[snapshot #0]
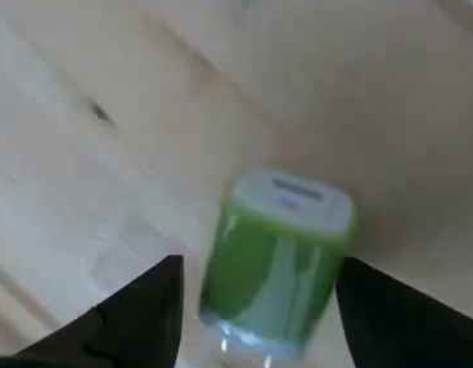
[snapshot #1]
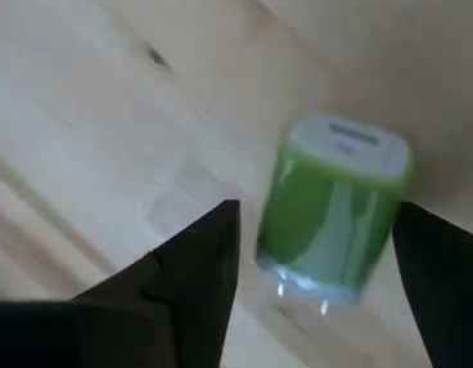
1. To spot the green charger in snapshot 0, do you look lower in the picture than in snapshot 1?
yes
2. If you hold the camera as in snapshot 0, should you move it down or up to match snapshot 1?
down
